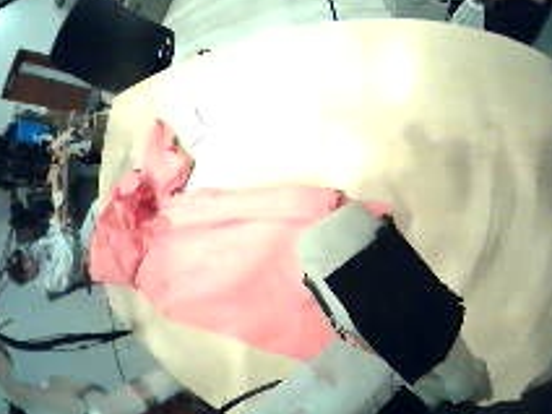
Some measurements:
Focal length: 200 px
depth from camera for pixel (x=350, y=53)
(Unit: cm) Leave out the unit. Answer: 17.7
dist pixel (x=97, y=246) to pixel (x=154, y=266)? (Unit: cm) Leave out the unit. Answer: 13.9
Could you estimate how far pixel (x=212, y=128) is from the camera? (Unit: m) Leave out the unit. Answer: 0.271
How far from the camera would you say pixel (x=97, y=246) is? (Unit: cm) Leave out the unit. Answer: 29.9
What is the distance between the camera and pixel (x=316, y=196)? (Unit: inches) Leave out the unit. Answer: 5.6
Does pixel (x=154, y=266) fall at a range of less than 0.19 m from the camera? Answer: no
